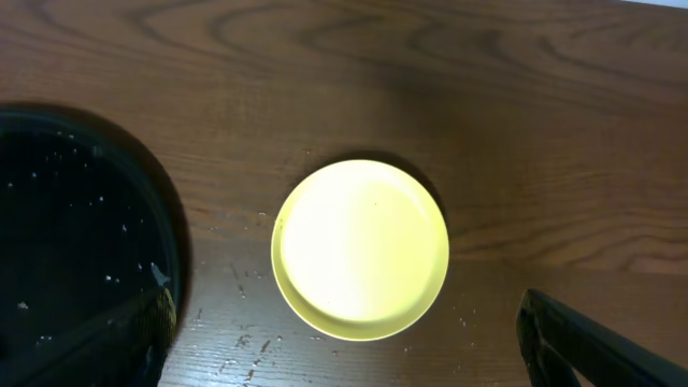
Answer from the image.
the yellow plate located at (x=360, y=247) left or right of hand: right
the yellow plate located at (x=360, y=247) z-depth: 38.3 cm
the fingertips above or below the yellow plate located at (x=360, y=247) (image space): below
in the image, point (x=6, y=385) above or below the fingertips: below
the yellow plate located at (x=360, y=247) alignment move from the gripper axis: right by 2.0 cm / down by 14.3 cm
